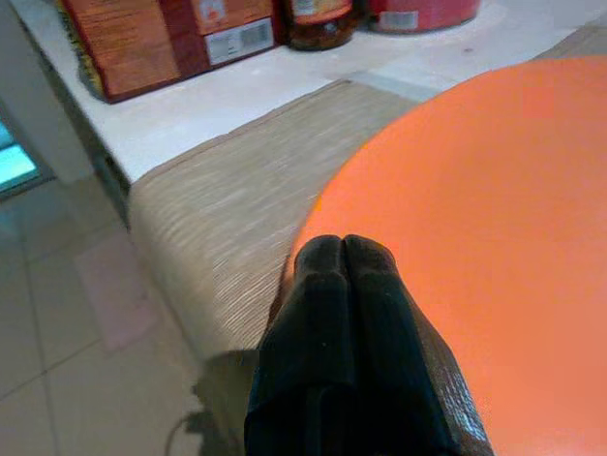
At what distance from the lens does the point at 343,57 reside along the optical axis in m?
0.34

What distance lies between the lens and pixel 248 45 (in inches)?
14.23

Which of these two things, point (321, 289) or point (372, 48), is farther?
point (372, 48)

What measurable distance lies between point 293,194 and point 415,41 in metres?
0.23

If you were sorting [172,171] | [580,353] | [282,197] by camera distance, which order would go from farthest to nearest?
[172,171], [282,197], [580,353]

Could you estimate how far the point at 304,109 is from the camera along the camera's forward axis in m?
0.27

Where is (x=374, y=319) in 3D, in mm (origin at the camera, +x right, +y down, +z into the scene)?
(12, 16, 67)

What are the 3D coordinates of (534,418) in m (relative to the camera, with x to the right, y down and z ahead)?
(0.056, 0.046, 0.093)

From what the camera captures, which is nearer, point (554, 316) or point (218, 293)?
point (554, 316)

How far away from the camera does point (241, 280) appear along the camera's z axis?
0.520ft

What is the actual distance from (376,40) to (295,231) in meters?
0.26

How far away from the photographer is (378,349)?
6.3 centimetres

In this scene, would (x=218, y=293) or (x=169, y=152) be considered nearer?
(x=218, y=293)

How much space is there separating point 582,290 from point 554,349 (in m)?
0.02

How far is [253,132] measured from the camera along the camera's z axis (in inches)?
9.97

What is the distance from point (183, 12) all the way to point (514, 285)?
1.048 ft

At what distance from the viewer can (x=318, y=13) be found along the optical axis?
33.3 cm

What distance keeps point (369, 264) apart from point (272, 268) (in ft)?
0.27

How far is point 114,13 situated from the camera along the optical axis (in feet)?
0.97

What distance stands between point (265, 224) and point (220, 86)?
195mm

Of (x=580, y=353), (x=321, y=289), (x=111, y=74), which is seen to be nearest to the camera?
(x=321, y=289)

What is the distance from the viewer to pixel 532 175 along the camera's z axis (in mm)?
156

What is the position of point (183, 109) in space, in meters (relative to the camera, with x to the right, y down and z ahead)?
(-0.093, -0.091, 0.303)
